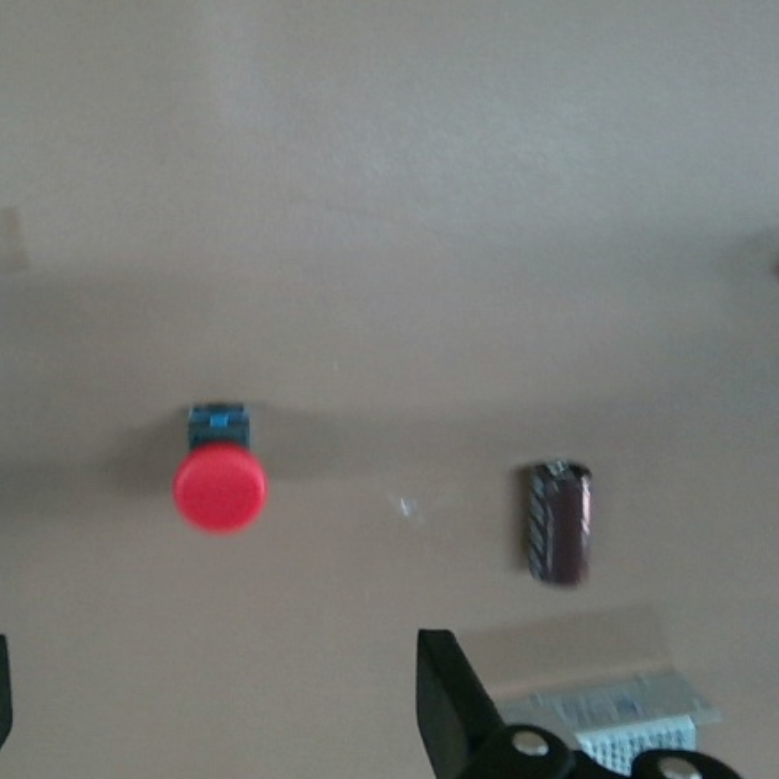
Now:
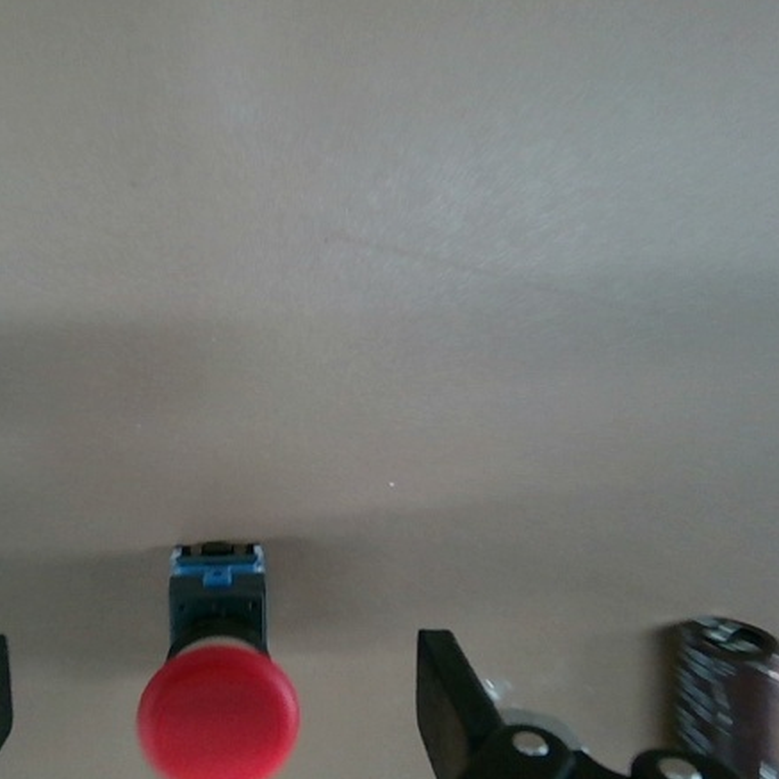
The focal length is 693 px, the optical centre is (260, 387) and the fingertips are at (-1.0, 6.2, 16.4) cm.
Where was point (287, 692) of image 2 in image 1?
[260, 475]
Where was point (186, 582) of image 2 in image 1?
[198, 425]
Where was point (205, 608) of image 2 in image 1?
[211, 436]
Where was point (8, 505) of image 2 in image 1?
[80, 380]
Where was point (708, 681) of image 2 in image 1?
[542, 499]
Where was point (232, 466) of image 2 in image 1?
[228, 353]
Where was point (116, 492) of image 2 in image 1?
[152, 370]
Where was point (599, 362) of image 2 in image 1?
[478, 285]
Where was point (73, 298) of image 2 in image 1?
[122, 240]
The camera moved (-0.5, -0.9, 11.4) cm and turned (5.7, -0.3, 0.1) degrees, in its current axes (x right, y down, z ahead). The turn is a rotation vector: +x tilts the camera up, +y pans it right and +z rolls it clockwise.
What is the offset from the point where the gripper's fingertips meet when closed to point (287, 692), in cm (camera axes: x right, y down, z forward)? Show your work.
In image 1: (260, 475)
Lens distortion: small
With the camera's turn undone = (260, 475) rotated by (-5.7, 0.3, -0.1) degrees = (264, 546)
Shift in y = 546 - 692 = -146 px
Pixels from centre = 546 - 387 = 159 px
Depth = (focal length * move down - pixels from centre * move ahead) / shift = (693 * (-0.9) - 159 * 11.4) / (-146) = (-623.7 - 1812.6) / (-146) = -2436.3 / (-146) = 16.7 cm
Right of the camera = (x - centre x) * depth / focal length = (287 - 260) * 16.7 / 693 = 0.7 cm
Down from the camera = (y - centre y) * depth / focal length = (692 - 387) * 16.7 / 693 = 7.3 cm
From the fingertips = (right, down, depth) - fingertips = (0.7, 7.3, 16.7) - (-1.0, 6.2, 16.4) = (1.7, 1.1, 0.3) cm
Is that point where the fingertips would close? maybe
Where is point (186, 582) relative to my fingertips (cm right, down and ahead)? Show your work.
In image 1: (198, 425)
Lens distortion: small
With the camera's turn undone = (198, 425) rotated by (-5.7, 0.3, -0.1) degrees = (201, 495)
Shift in y = 495 - 582 = -87 px
Pixels from centre = 495 - 387 = 108 px
Depth = (focal length * move down - pixels from centre * move ahead) / shift = (693 * (-0.9) - 108 * 11.4) / (-87) = (-623.7 - 1231.2) / (-87) = -1854.9 / (-87) = 21.3 cm
Right of the camera = (x - centre x) * depth / focal length = (186 - 260) * 21.3 / 693 = -2.3 cm
Down from the camera = (y - centre y) * depth / focal length = (582 - 387) * 21.3 / 693 = 6.0 cm
From the fingertips = (right, down, depth) - fingertips = (-2.3, 6.0, 21.3) - (-1.0, 6.2, 16.4) = (-1.3, -0.2, 4.9) cm
Is that point where the fingertips would close? no
